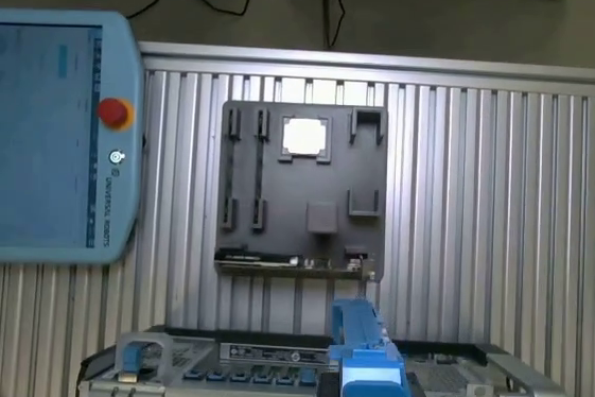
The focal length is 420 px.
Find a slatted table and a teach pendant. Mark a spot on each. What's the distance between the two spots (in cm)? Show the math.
Slatted table: at (508, 204), depth ≈ 52.8 cm
Teach pendant: at (63, 140), depth ≈ 48.3 cm
Gap in the image plane ≈ 54.3 cm
Depth gap = 52.8 − 48.3 = 4.5 cm
Straight-line distance = √(gap in the image plane² + depth gap²) = √(54.3² + 4.5²) = 54.5 cm
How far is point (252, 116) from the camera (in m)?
0.51
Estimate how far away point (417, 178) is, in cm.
52.6
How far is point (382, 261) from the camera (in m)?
0.52
